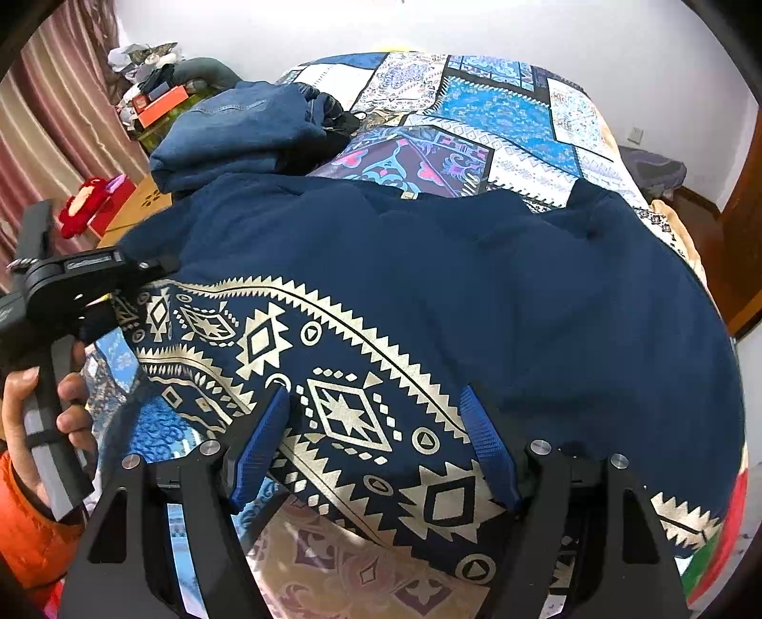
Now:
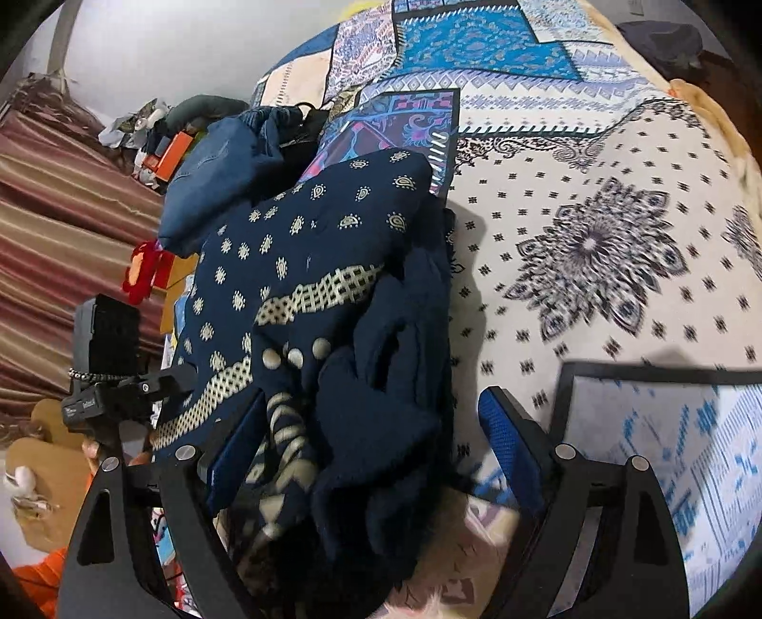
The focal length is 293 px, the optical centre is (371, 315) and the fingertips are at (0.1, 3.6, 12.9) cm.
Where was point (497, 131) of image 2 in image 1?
[517, 192]
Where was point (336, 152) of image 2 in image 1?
[377, 154]
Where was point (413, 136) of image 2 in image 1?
[451, 169]
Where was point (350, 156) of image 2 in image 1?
[390, 162]
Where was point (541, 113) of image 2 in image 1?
[552, 192]
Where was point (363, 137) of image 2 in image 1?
[406, 152]
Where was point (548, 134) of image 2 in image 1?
[555, 207]
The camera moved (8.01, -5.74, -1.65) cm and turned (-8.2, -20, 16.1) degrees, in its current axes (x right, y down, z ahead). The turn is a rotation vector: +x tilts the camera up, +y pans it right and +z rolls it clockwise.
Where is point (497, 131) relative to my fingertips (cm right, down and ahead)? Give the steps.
In image 1: (517, 192)
Lens distortion: large, but it has little effect on this depth
Corrected for the turn = (517, 192) rotated by (8.2, 20, -16.1) degrees = (634, 25)
Disparity in x = 634 - 497 = 137 px
Pixels from centre = 634 - 371 = 263 px
Depth = (focal length * move right - pixels from centre * move ahead) / disparity = (293 * 8.01 - 263 * (-1.65)) / 137 = (2346.93 - (-433.95)) / 137 = 2780.88 / 137 = 20.3 cm
Right of the camera: about 11.1 cm
Down from the camera: about -16.2 cm
From the fingertips = (right, down, depth) - fingertips = (11.1, -16.2, 20.3) - (0.1, 3.6, 12.9) = (11.0, -19.8, 7.4) cm
Would closing now pinch that exact spot? no
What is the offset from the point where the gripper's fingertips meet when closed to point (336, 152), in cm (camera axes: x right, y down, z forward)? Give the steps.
In image 1: (377, 154)
Lens distortion: large, but it has little effect on this depth
Corrected for the turn = (377, 154) rotated by (8.2, 20, -16.1) degrees = (429, 76)
Disparity in x = 429 - 336 = 93 px
Pixels from centre = 429 - 371 = 58 px
Depth = (focal length * move right - pixels from centre * move ahead) / disparity = (293 * 8.01 - 58 * (-1.65)) / 93 = (2346.93 - (-95.7)) / 93 = 2442.63 / 93 = 26.3 cm
Right of the camera: about -3.5 cm
Down from the camera: about -16.6 cm
From the fingertips = (right, down, depth) - fingertips = (-3.5, -16.6, 26.3) - (0.1, 3.6, 12.9) = (-3.6, -20.2, 13.4) cm
Would closing now pinch that exact spot? no
